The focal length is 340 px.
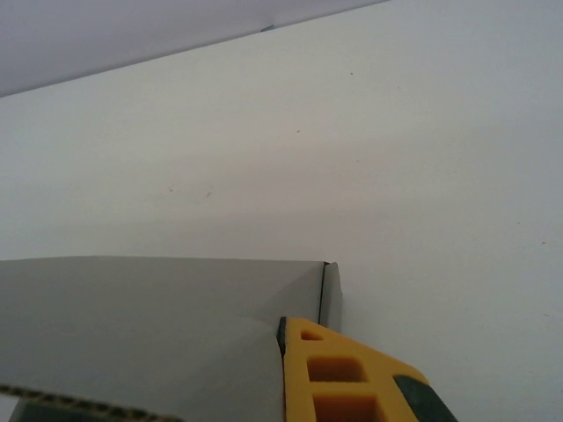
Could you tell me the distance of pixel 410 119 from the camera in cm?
26.4

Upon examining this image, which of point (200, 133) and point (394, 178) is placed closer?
point (394, 178)

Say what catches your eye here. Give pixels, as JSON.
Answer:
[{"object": "box", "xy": [159, 308]}]

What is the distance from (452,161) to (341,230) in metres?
0.091

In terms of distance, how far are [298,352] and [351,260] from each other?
139 mm

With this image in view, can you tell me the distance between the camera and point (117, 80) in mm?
415

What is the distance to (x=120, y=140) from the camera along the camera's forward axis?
0.338m

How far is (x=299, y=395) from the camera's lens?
5.9 cm

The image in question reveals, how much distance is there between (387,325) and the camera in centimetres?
18.1

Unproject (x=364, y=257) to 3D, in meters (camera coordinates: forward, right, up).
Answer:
(0.207, 0.049, -0.028)

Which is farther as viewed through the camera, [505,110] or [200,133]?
[200,133]

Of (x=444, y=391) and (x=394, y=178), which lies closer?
(x=444, y=391)

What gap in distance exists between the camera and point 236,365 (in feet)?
0.235

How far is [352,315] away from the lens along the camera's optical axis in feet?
0.619

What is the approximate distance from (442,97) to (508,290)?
0.162 metres

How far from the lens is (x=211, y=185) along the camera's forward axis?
0.271 meters

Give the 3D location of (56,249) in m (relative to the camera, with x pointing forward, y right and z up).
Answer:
(0.269, -0.179, -0.031)

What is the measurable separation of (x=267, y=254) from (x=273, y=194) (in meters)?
0.049
